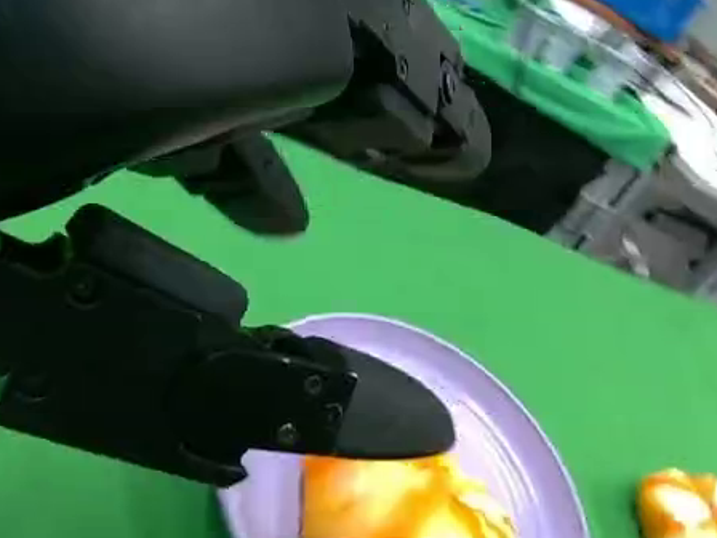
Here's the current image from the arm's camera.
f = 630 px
1. Measure how far pixel (602, 269) and pixel (698, 497) are from each other.
(1) 0.16 m
(2) 0.32 m
2
2. Measure how far pixel (608, 441) and pixel (532, 16) are from each other.
(1) 0.63 m
(2) 1.03 m
1
3. Measure how far pixel (378, 205) and pixel (584, 250) are from each other.
(1) 0.35 m
(2) 0.62 m
2
4. What depth does the camera see pixel (584, 250) at?
(1) 2.85 m
(2) 1.72 m
(3) 4.74 m
(4) 1.03 m
4
